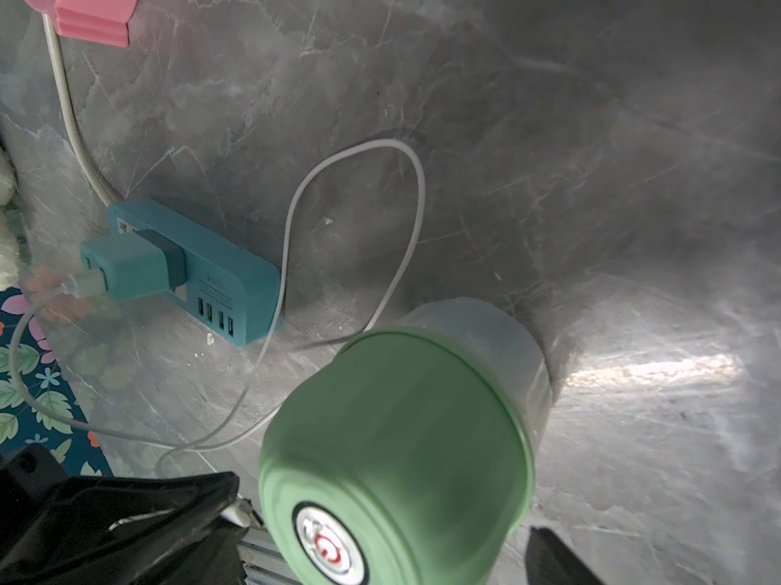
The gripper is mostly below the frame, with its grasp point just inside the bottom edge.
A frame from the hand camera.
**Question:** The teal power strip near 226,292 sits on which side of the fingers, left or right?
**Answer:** left

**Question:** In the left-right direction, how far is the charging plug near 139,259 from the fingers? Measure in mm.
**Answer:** left by 146 mm

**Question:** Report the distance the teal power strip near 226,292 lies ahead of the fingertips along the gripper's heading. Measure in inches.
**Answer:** 7 in

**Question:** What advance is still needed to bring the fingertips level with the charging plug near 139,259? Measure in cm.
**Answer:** 17 cm

